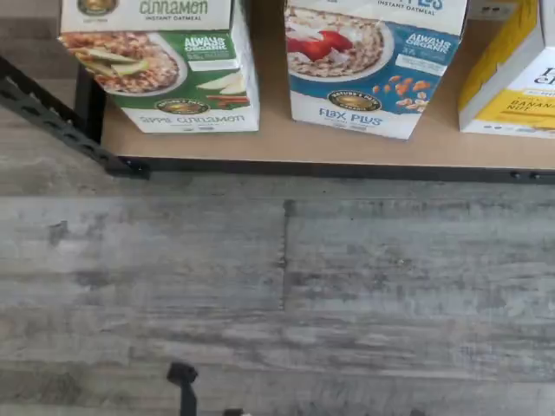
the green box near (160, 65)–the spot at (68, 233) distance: 32.3 cm
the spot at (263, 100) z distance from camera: 57.1 cm
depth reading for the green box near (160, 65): 40.7 cm
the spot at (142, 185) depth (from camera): 64.8 cm
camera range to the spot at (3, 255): 64.5 cm
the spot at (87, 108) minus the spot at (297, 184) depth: -10.6 cm
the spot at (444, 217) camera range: 61.9 cm
